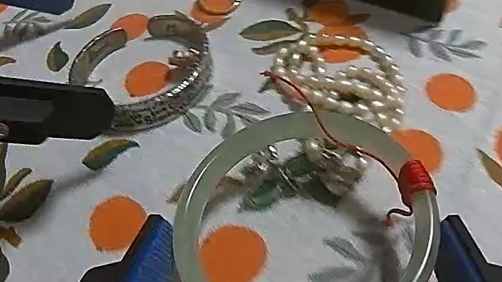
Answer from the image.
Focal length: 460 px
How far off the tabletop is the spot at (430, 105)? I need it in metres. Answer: It's 0.000 m up.
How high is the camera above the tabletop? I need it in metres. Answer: The camera is at 0.130 m.
